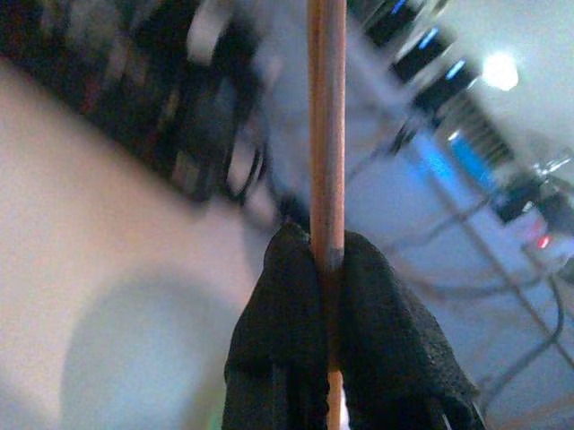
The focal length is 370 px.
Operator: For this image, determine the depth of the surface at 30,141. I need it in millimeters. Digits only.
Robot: 229
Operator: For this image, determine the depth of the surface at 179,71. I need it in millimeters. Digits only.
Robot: 395
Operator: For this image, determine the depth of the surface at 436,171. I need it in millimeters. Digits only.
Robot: 496
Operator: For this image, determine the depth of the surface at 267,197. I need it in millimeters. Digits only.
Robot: 512
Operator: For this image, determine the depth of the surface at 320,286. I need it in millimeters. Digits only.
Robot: 81
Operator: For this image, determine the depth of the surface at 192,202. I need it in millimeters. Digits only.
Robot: 337
